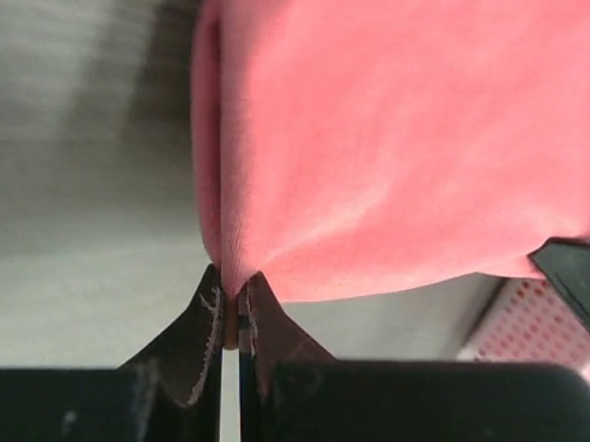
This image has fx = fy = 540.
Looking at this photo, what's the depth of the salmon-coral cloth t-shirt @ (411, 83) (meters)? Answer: 0.195 meters.
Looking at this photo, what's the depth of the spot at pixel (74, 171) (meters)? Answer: 0.137 meters.
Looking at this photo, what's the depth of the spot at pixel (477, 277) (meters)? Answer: 0.510 meters.
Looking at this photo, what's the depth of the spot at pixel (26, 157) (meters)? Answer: 0.125 meters.
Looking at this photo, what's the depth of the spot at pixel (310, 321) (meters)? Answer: 0.291 meters.
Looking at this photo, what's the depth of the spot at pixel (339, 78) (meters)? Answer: 0.171 meters.
